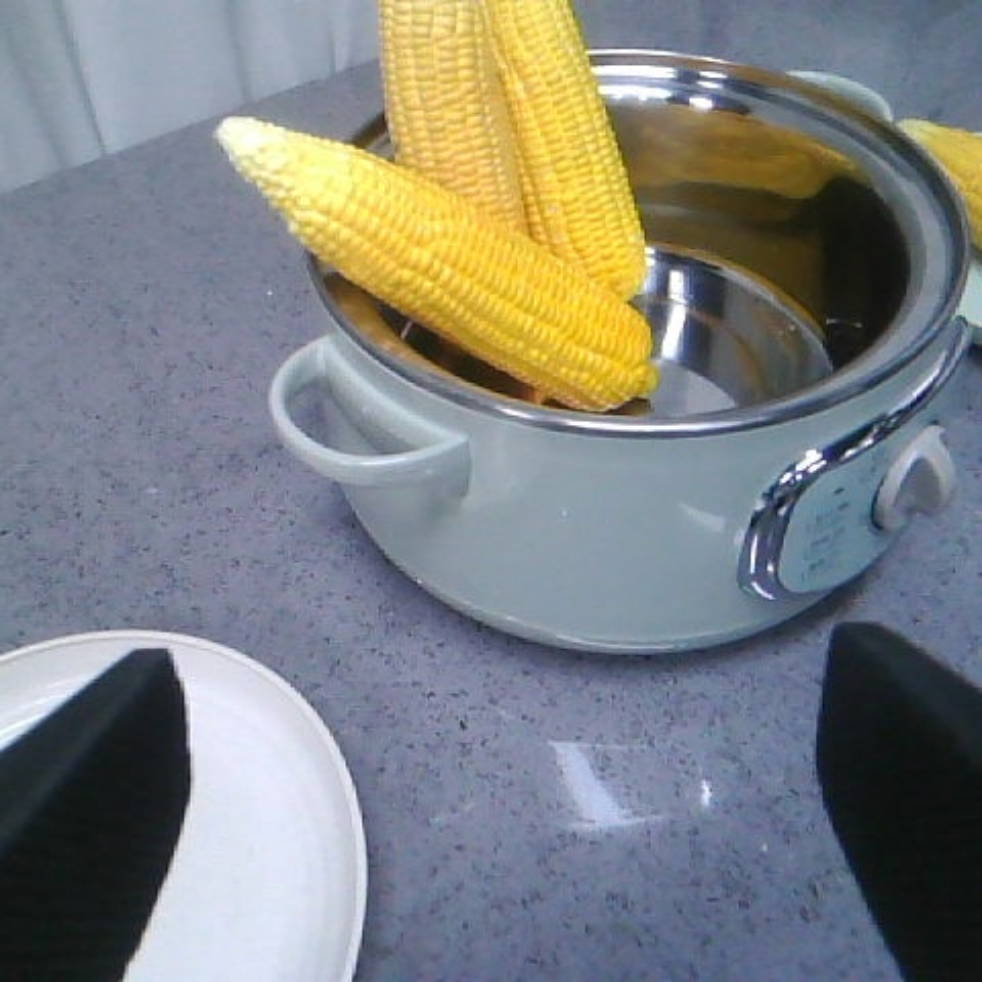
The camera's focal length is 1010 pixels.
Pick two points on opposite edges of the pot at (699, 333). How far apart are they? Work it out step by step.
Real size ≈ 25.2 cm
Opposite edges: (393, 560), (929, 163)
Size in pixels = √((929 − 393)² + (560 − 163)²) = 667 px
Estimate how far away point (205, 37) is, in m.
0.67
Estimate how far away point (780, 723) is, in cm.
37.7
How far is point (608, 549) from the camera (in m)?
0.33
